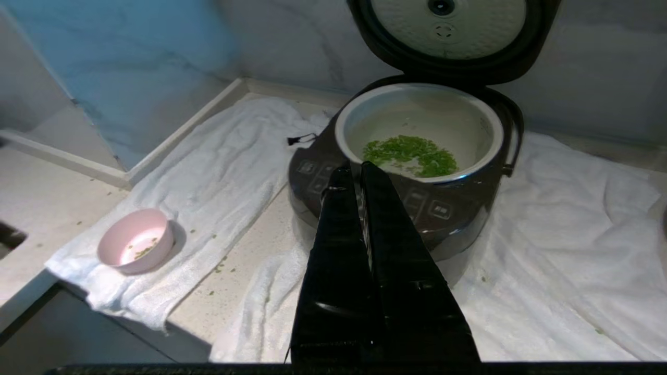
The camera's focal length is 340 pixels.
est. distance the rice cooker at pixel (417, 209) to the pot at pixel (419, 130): 270 mm
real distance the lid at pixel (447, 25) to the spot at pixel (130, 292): 621 mm
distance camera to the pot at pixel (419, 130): 583 mm
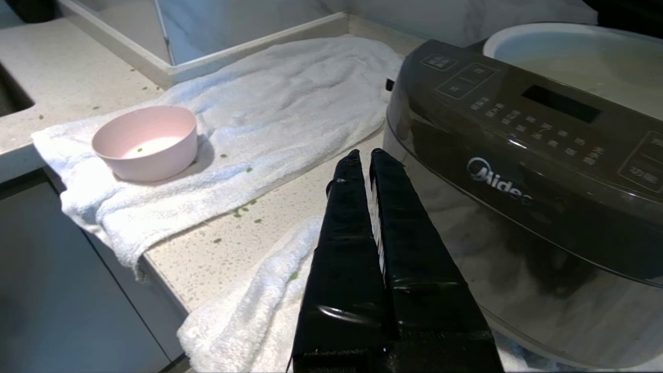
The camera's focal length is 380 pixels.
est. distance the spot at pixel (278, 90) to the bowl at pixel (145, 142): 217 mm
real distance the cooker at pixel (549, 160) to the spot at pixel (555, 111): 41 mm
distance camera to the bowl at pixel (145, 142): 496 mm
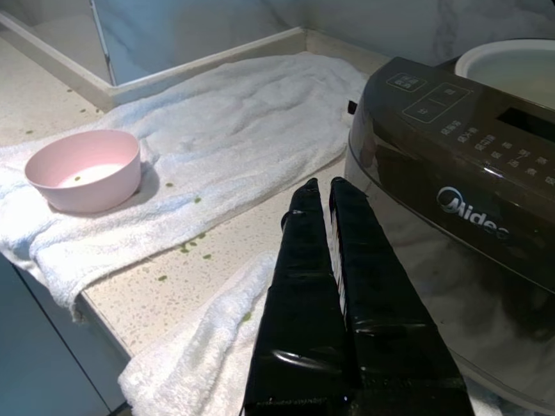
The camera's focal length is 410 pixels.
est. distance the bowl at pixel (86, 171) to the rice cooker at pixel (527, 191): 473 mm
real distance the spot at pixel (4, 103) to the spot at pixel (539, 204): 721 mm
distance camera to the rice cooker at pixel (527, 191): 189 mm
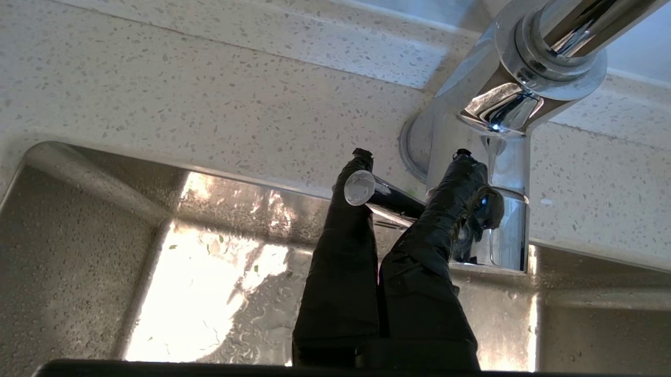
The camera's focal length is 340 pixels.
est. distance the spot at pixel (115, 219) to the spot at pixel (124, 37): 162 mm
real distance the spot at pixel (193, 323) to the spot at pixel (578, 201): 382 mm
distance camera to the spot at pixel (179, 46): 221 mm
